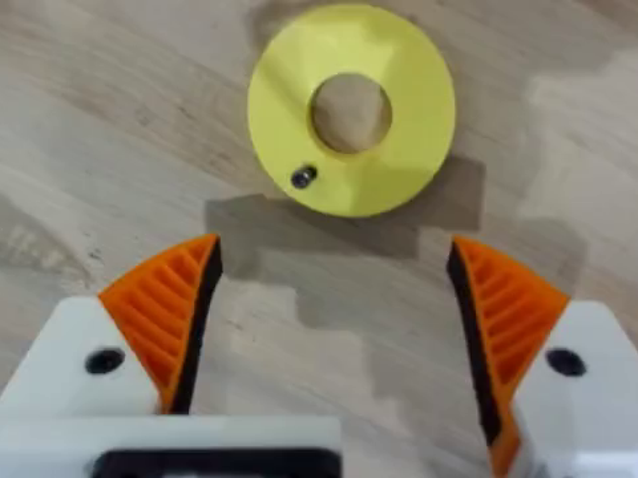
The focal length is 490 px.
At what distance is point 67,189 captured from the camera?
258 mm

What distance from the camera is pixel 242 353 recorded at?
0.283 m

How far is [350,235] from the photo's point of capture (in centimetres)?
24.9

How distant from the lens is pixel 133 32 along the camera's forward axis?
22.5 cm

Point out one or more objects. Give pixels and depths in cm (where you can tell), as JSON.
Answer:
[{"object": "yellow ring", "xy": [348, 109]}, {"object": "screw", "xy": [305, 175], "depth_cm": 21.5}]

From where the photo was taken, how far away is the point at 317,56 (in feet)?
0.674

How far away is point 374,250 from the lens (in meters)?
0.251

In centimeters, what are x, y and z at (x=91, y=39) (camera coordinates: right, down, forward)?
(-10.8, -9.5, 22.9)

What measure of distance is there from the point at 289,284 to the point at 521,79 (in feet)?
0.497

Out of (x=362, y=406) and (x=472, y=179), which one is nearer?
(x=472, y=179)

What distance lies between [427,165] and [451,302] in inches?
3.17

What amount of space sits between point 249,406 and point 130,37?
21.3 centimetres

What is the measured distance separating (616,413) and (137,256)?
0.749 feet

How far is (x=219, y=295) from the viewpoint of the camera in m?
0.270

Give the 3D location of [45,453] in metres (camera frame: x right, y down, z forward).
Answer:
(-0.067, 0.052, 0.120)

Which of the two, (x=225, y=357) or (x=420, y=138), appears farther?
(x=225, y=357)

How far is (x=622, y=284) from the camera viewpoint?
243 millimetres

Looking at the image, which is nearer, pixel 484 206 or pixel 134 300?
pixel 134 300
